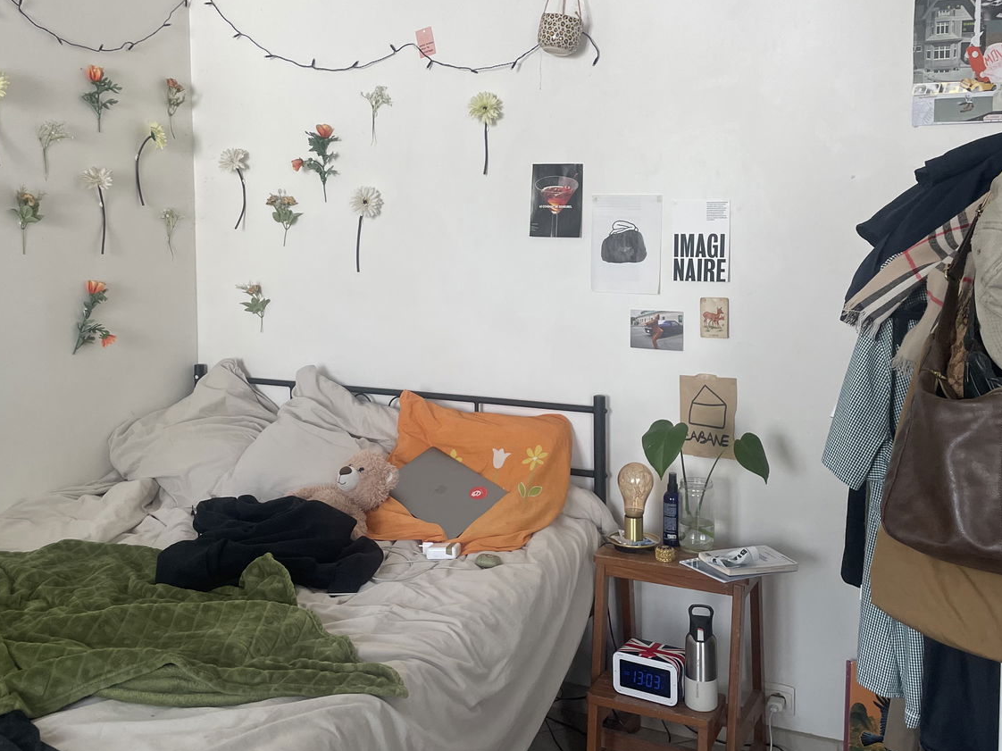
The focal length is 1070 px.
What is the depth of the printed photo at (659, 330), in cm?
285.6
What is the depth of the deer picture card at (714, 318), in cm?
276.0
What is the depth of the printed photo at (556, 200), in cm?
296.2
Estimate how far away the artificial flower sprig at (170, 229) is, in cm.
338.9
